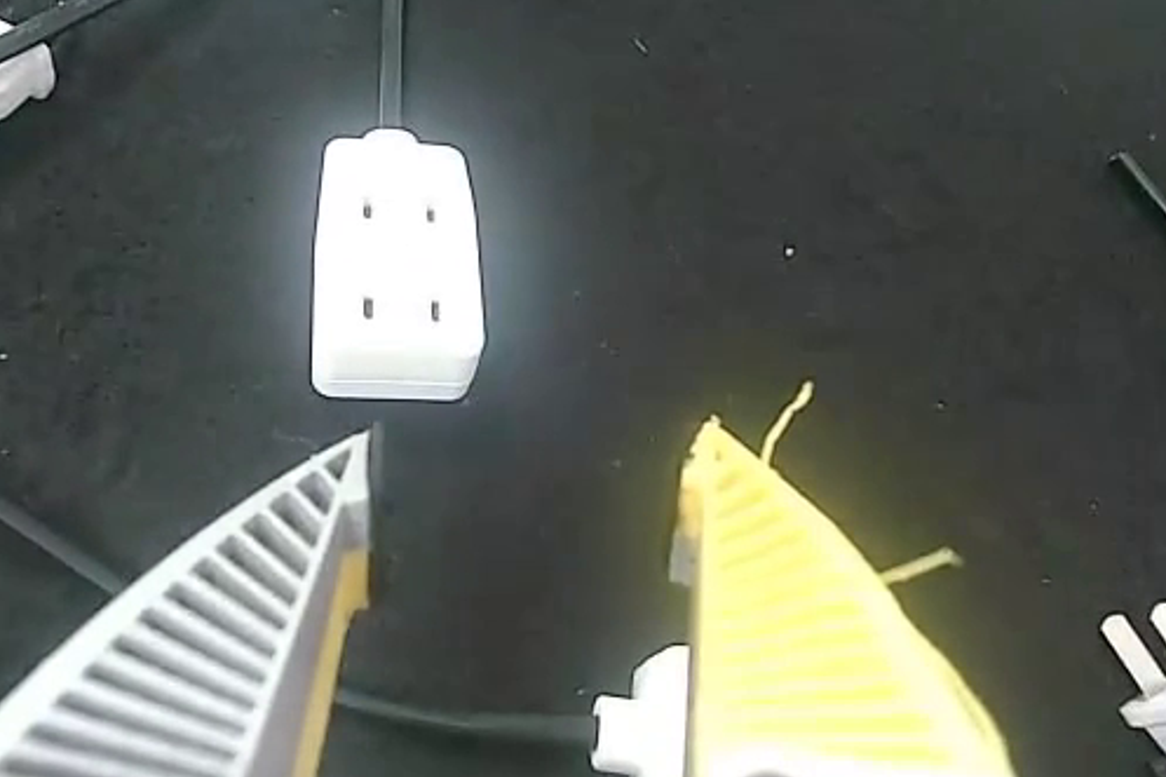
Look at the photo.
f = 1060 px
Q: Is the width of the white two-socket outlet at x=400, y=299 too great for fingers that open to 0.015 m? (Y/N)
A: Y
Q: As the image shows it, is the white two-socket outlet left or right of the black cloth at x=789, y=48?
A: left
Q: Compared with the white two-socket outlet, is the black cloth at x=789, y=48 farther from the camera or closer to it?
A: farther
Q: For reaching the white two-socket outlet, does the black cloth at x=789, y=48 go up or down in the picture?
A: down
